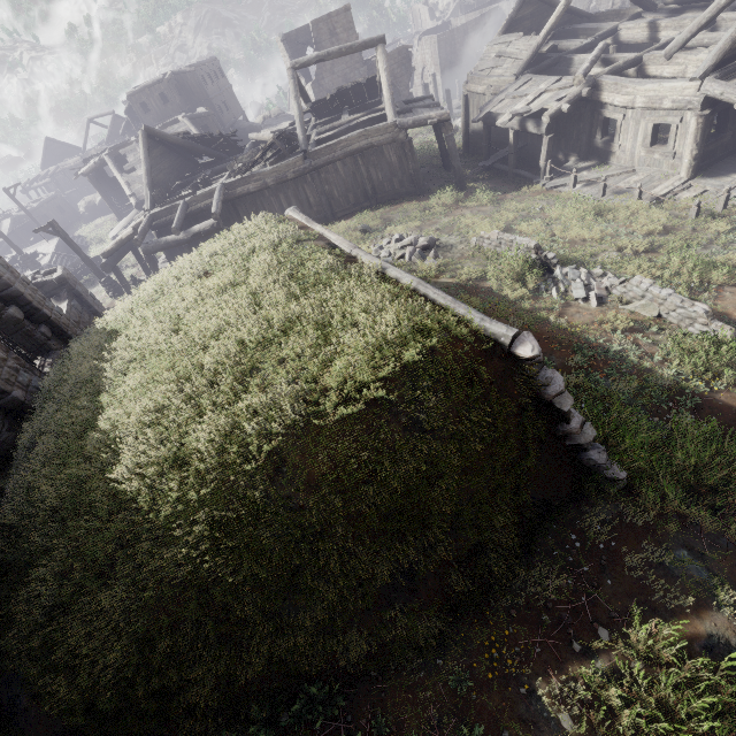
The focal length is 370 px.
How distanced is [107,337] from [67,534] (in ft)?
13.2

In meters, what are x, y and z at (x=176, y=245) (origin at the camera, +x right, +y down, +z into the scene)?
(-9.63, -6.16, 18.50)

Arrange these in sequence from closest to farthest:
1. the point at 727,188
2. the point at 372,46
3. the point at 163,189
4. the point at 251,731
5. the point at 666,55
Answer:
the point at 251,731 < the point at 727,188 < the point at 666,55 < the point at 372,46 < the point at 163,189

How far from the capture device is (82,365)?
22.6 feet

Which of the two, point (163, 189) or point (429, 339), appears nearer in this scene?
point (429, 339)

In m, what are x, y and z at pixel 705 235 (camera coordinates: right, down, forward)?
(10.53, -4.15, 11.48)

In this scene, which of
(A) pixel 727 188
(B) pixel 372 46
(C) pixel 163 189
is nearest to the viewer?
(A) pixel 727 188

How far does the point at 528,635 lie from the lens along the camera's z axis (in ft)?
14.4

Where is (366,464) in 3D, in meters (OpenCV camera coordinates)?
(-0.02, 1.09, 4.16)

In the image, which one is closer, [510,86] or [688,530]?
[688,530]

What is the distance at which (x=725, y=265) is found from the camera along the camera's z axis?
1005 cm

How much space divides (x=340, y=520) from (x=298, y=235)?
609 centimetres

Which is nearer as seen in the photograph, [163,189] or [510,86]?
[510,86]

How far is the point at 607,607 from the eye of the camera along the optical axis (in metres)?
4.50

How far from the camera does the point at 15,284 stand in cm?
1174

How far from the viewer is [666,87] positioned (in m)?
13.3

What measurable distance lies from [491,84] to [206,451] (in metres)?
25.4

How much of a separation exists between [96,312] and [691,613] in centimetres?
2159

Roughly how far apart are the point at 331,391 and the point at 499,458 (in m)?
2.27

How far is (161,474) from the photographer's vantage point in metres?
4.29

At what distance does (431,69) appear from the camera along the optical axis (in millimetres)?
48156

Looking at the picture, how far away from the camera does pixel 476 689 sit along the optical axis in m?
4.10

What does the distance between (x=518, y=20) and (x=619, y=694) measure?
30660mm
